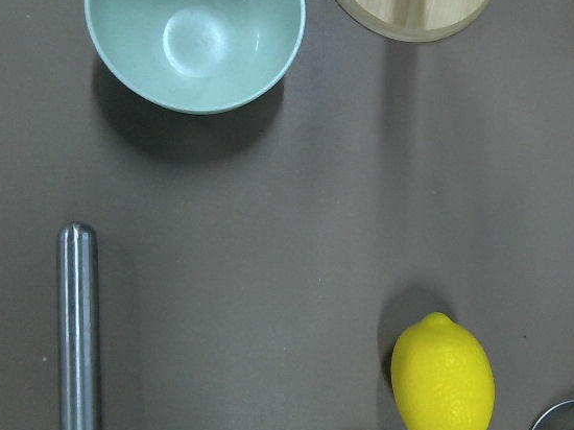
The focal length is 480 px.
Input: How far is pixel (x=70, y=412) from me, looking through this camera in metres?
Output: 0.304 metres
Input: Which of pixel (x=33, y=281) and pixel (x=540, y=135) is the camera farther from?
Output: Pixel (x=540, y=135)
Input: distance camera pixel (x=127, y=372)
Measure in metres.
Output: 0.329 metres
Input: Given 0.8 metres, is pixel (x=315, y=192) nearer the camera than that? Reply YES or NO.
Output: YES
